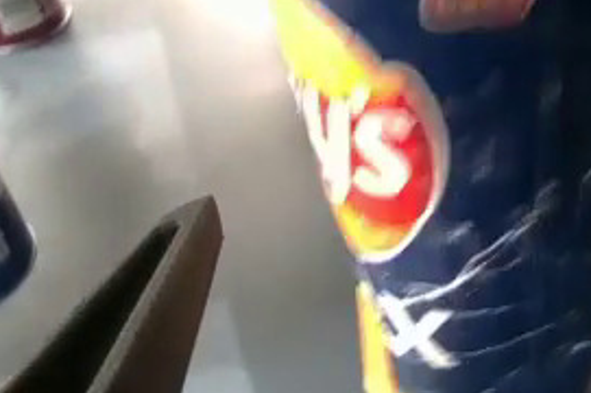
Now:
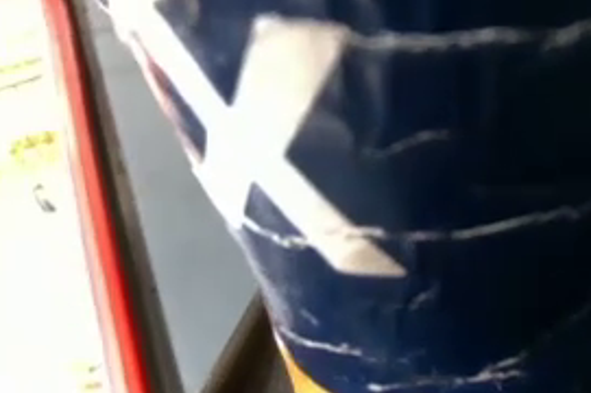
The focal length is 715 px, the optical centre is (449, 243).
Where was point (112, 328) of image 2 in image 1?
out of view
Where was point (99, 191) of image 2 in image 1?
out of view
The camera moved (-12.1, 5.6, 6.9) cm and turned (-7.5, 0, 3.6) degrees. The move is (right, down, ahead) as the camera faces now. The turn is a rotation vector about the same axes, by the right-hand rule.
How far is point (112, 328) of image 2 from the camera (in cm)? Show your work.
Same point in image 1: out of view, so can't triangulate
Estimated depth ≈ 18.2 cm
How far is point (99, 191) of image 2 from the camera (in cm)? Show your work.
Same point in image 1: out of view, so can't triangulate
Estimated depth ≈ 21.0 cm
